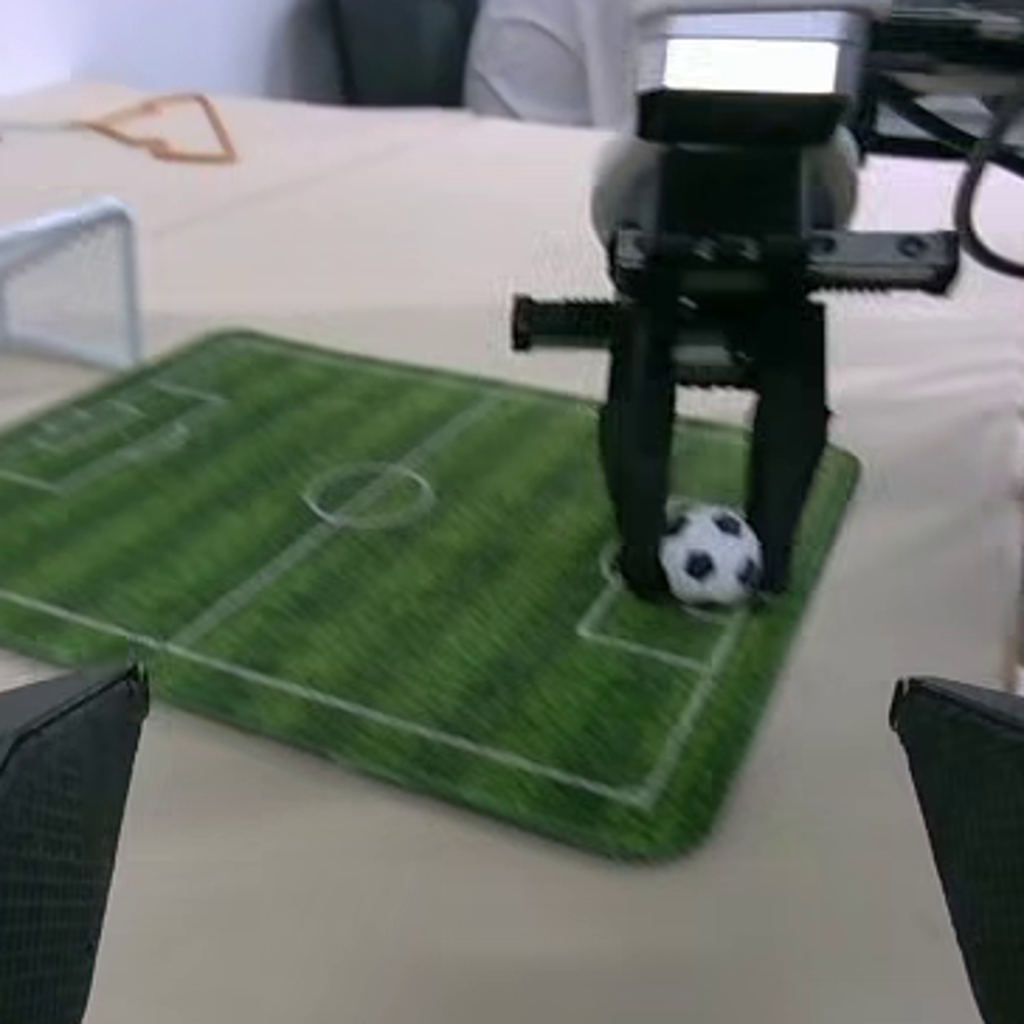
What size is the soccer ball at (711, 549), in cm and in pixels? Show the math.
Actual size ≈ 2.3 cm
Opposite edges: (711, 507), (711, 606)
Apparent size = 606 - 507 = 99 px
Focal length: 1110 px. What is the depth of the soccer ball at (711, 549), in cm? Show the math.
Distance = focal length * actual size / apparent size = 1110 * 2.3 / 99 = 25.8 cm
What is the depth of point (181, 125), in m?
0.808
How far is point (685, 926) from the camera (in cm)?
17.3
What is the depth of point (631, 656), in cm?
23.4
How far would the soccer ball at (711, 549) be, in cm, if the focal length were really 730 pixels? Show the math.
Distance = focal length * actual size / apparent size = 730 * 2.3 / 99 = 17.0 cm
